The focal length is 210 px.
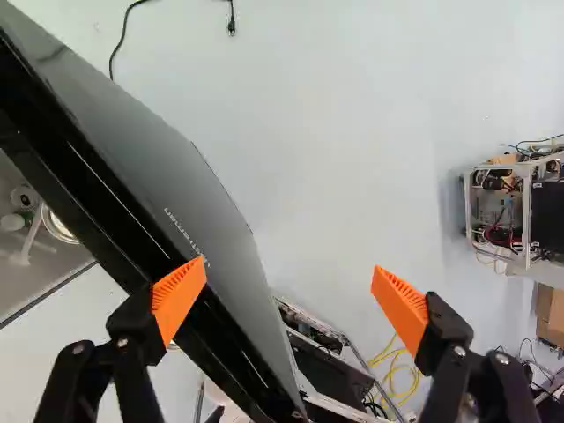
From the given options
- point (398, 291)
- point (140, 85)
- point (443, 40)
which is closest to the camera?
point (398, 291)

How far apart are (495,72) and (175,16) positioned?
5.402 feet

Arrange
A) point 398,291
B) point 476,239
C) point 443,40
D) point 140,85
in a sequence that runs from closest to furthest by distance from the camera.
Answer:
1. point 398,291
2. point 140,85
3. point 443,40
4. point 476,239

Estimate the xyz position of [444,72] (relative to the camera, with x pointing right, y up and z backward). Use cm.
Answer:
(80.6, 77.6, -107.2)

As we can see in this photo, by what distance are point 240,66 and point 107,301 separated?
1.11 meters

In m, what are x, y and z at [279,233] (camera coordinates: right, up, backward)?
(-0.049, -0.057, -1.017)

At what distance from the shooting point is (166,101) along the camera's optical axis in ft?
2.66

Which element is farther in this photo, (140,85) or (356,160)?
(356,160)

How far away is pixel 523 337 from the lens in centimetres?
174.4

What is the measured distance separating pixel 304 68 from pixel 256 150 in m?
0.41

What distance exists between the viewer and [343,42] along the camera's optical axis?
3.033 ft

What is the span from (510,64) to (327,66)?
116.6cm

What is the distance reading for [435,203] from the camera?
1219mm

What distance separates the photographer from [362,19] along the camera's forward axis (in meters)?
0.92

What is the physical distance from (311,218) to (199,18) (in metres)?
0.92

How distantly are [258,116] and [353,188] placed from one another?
56.5 centimetres

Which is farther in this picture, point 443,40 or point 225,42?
point 443,40

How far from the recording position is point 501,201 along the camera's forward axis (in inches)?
41.95

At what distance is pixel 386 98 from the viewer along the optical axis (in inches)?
40.33

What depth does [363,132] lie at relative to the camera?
3.379ft

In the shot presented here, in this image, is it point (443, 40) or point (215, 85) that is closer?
point (215, 85)

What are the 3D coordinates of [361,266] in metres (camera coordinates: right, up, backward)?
(0.398, -0.251, -1.169)

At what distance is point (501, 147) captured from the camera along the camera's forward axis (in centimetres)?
126.2
